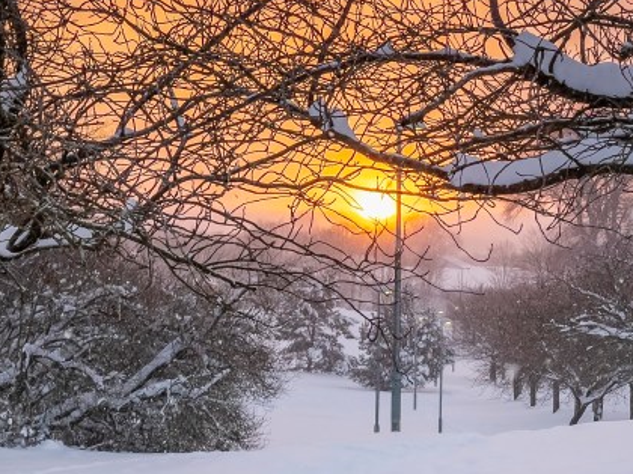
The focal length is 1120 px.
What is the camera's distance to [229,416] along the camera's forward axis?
26.8 metres

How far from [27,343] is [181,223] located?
19.0 metres

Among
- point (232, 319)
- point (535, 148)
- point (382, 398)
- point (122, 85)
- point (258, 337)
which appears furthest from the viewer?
point (382, 398)

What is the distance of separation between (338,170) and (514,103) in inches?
55.0

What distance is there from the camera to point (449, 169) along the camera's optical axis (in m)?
6.24

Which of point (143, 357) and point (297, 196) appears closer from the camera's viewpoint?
point (297, 196)

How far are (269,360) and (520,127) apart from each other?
21030 millimetres

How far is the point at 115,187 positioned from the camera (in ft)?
14.5

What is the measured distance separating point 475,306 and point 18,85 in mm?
39174

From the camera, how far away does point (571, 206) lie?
552 cm

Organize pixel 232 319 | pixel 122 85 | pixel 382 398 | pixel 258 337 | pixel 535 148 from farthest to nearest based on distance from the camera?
1. pixel 382 398
2. pixel 258 337
3. pixel 232 319
4. pixel 535 148
5. pixel 122 85

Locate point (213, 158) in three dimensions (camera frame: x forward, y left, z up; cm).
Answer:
(474, 43, 33)

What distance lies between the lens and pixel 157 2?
4764 mm

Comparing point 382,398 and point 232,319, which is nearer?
point 232,319

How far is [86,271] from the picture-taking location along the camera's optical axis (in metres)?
20.1

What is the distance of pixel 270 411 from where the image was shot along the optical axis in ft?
159

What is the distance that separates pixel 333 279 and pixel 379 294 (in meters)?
0.44

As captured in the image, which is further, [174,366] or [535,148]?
[174,366]

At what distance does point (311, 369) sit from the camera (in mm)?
61323

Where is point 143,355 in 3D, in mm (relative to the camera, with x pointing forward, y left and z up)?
(25453, 3765, -2600)

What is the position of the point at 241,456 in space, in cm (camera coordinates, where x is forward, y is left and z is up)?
(1724, 109, -328)

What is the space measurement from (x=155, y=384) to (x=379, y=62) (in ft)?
64.8

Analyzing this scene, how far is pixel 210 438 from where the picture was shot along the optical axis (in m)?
26.5
